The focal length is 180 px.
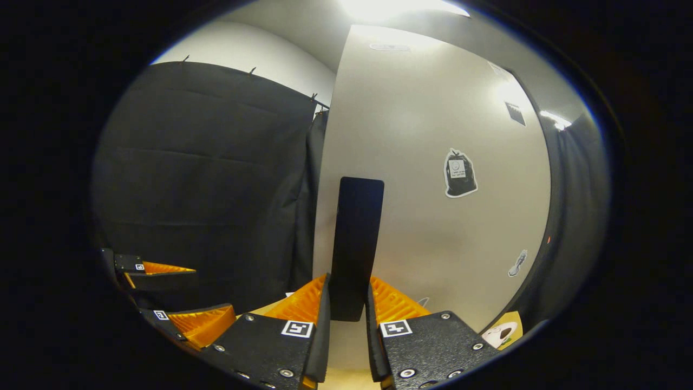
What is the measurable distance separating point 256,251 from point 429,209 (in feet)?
2.264

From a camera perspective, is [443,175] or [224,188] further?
[224,188]

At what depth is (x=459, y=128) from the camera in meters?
0.117

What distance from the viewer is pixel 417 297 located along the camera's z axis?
0.407 ft

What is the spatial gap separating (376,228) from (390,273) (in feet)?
0.182

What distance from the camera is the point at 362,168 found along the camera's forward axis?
137 mm

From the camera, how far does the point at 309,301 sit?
92 mm

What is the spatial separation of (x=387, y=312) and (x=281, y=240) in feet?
2.275

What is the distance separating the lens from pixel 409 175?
12.8cm

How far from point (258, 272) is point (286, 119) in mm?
823

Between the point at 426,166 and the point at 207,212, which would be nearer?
the point at 426,166

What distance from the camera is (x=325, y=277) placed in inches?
4.88

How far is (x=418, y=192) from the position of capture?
0.126m

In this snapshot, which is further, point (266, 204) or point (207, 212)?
point (266, 204)

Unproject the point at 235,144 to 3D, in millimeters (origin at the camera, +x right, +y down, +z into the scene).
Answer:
(-420, -230, 520)

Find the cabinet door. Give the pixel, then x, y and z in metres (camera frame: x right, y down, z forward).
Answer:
(433, 135), at (0.072, -0.060, 0.123)

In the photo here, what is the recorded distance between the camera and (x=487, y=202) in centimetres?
11.2

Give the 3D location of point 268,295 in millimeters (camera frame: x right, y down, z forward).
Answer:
(-345, 475, 586)

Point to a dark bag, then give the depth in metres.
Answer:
(460,173), 0.118 metres
